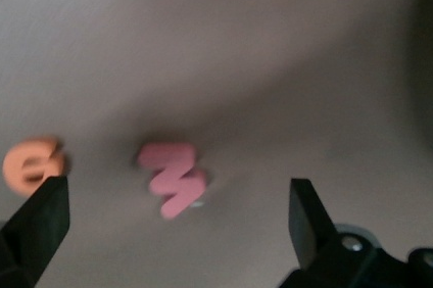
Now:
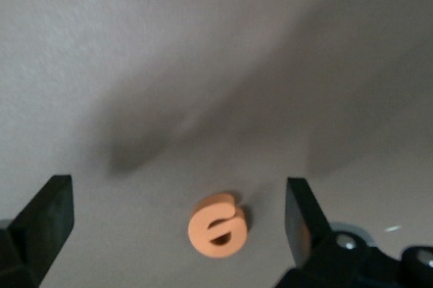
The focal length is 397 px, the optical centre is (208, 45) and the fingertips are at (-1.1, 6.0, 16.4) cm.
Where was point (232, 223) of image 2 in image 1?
[46, 164]
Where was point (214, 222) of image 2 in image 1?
[28, 159]
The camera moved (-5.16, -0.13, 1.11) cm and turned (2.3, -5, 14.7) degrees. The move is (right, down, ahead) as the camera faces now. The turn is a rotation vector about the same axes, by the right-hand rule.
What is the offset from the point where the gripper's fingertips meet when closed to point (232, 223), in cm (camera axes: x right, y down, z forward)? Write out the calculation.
Same point in image 1: (46, 164)
Lens distortion: small
Corrected for the turn = (46, 164) rotated by (-2.3, 5, -14.7) degrees = (119, 210)
Parallax in x = 119 - 232 = -113 px
Pixels from centre = 119 - 208 = -89 px
Depth = (focal length * move right - pixels from centre * move ahead) / parallax = (397 * (-5.16) - (-89) * 1.11) / (-113) = (-2048.52 - (-98.79)) / (-113) = -1949.73 / (-113) = 17.3 cm
Right of the camera = (x - centre x) * depth / focal length = (232 - 208) * 17.3 / 397 = 1.0 cm
Down from the camera = (y - centre y) * depth / focal length = (223 - 45) * 17.3 / 397 = 7.8 cm
From the fingertips = (right, down, depth) - fingertips = (1.0, 7.8, 17.3) - (-1.1, 6.0, 16.4) = (2.1, 1.8, 0.9) cm
Would closing now pinch that exact spot? no
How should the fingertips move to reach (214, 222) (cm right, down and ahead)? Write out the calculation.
Same point in image 1: (28, 159)
Lens distortion: small
Corrected for the turn = (28, 159) rotated by (-2.3, 5, -14.7) degrees = (101, 210)
Parallax in x = 101 - 214 = -113 px
Pixels from centre = 101 - 208 = -107 px
Depth = (focal length * move right - pixels from centre * move ahead) / parallax = (397 * (-5.16) - (-107) * 1.11) / (-113) = (-2048.52 - (-118.77)) / (-113) = -1929.75 / (-113) = 17.1 cm
Right of the camera = (x - centre x) * depth / focal length = (214 - 208) * 17.1 / 397 = 0.3 cm
Down from the camera = (y - centre y) * depth / focal length = (222 - 45) * 17.1 / 397 = 7.6 cm
From the fingertips = (right, down, depth) - fingertips = (0.3, 7.6, 17.1) - (-1.1, 6.0, 16.4) = (1.4, 1.6, 0.7) cm
Would closing now pinch that exact spot? maybe
